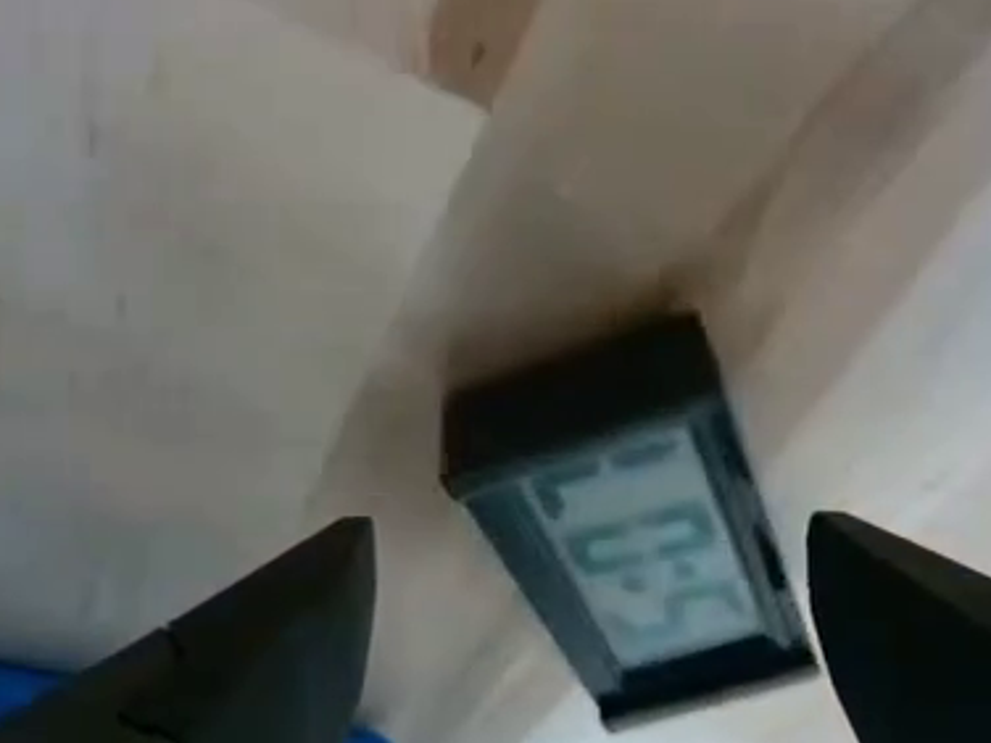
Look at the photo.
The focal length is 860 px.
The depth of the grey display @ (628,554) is 4.6 inches.
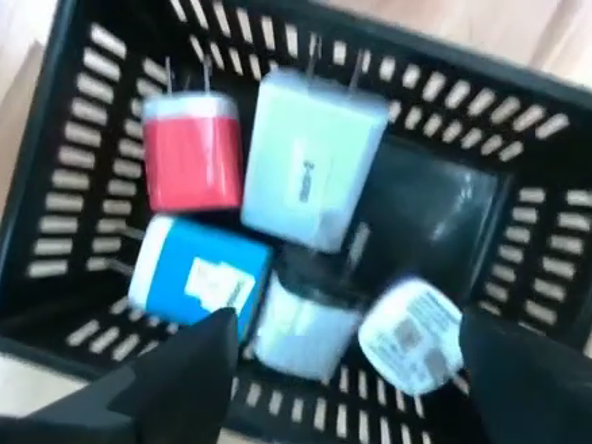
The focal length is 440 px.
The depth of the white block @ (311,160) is 4.9 inches.
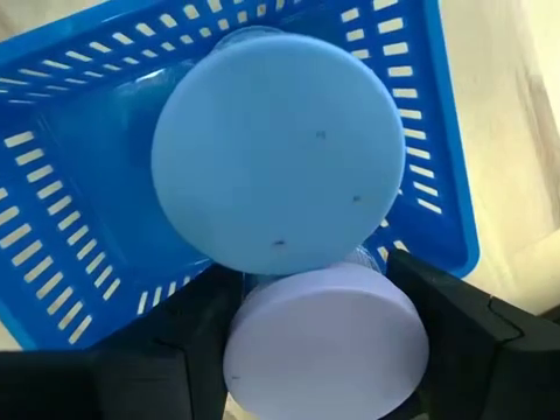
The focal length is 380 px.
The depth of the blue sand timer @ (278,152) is 2.5 inches.
